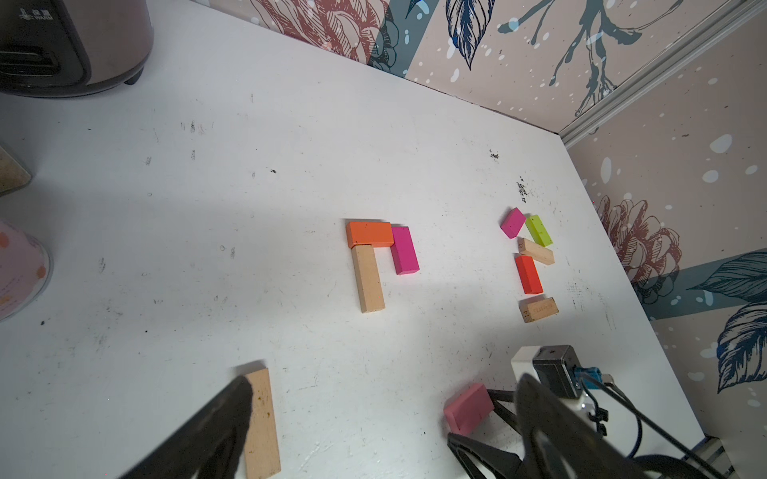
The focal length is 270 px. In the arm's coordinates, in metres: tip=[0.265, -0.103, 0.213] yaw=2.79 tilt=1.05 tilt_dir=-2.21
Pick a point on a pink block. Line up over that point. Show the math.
Pink block: at (469, 408)
Going straight down, the gripper lands at: (286, 393)
Offset right in the image ≈ 0.204 m
Offset up in the image ≈ -0.014 m
Image right, in the arm's axes = (cos(yaw), sin(yaw)) = (cos(2.79), sin(2.79)) = (-0.939, 0.344)
Image up, in the arm's axes = (-sin(yaw), cos(yaw)) = (-0.344, -0.939)
Move = offset right × image right + offset up × image up = 0.204 × (-0.939, 0.344) + (-0.014) × (-0.344, -0.939) = (-0.187, 0.083) m
Target = tip + move = (0.265, -0.103) + (-0.187, 0.083) = (0.078, -0.020) m
Distance to move = √((-0.187)² + 0.083²) = 0.205 m
Lined up before moving (within 0.02 m)? 0.205 ≥ 0.02, so no
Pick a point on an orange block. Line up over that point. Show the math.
Orange block: at (371, 233)
Going straight down, the gripper lands at: (286, 393)
Offset right in the image ≈ 0.075 m
Offset up in the image ≈ 0.168 m
Image right, in the arm's axes = (cos(yaw), sin(yaw)) = (cos(2.79), sin(2.79)) = (-0.939, 0.344)
Image up, in the arm's axes = (-sin(yaw), cos(yaw)) = (-0.344, -0.939)
Move = offset right × image right + offset up × image up = 0.075 × (-0.939, 0.344) + 0.168 × (-0.344, -0.939) = (-0.128, -0.132) m
Target = tip + move = (0.265, -0.103) + (-0.128, -0.132) = (0.137, -0.235) m
Distance to move = √((-0.128)² + (-0.132)²) = 0.184 m
Lined up before moving (within 0.02 m)? 0.184 ≥ 0.02, so no
